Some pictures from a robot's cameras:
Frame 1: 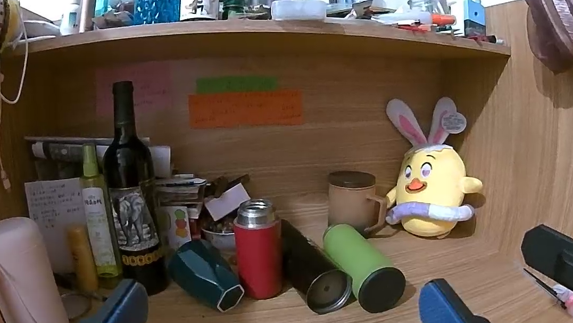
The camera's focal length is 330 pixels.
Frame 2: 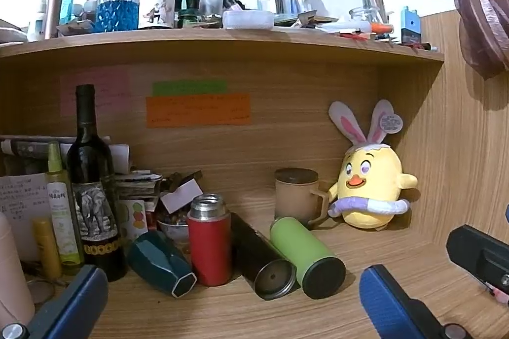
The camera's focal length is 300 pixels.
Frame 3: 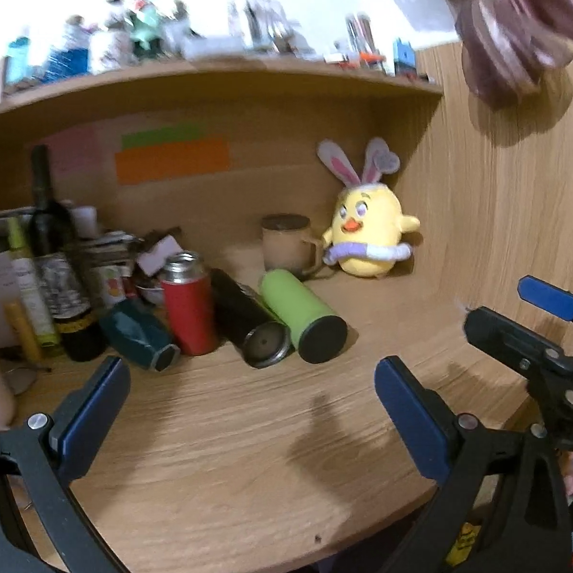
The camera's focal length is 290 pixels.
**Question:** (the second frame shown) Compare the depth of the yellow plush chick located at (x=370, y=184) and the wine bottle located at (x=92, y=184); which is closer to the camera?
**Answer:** I'd say the wine bottle.

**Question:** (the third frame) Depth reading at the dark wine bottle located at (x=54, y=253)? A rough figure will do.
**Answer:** About 298 mm from the camera.

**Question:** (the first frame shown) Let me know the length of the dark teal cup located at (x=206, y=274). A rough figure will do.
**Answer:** My estimate is 107 mm.

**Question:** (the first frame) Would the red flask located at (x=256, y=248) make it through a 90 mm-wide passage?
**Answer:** yes

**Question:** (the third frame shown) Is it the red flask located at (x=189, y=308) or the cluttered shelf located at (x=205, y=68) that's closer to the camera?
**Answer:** the cluttered shelf

